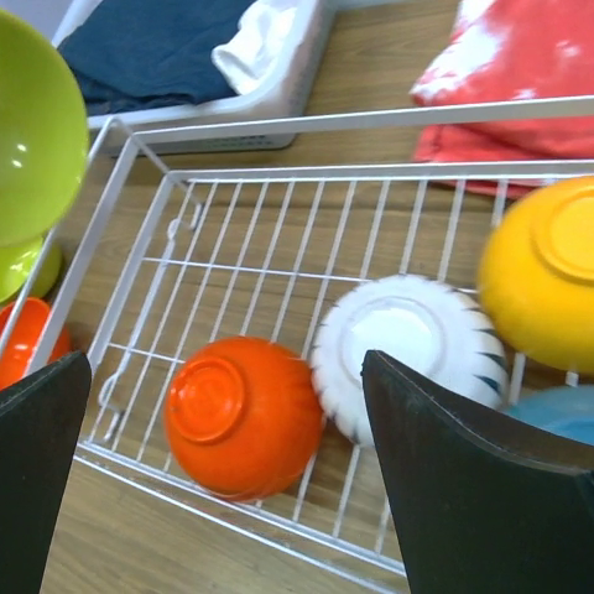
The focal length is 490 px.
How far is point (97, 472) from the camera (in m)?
0.436
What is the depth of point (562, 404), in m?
0.226
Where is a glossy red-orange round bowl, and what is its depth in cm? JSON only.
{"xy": [241, 413], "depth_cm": 28.1}
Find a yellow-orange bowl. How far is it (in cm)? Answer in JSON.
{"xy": [557, 266], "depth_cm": 23.2}
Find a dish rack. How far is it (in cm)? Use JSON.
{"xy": [235, 250], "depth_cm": 46.2}
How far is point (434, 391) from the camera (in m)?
0.106
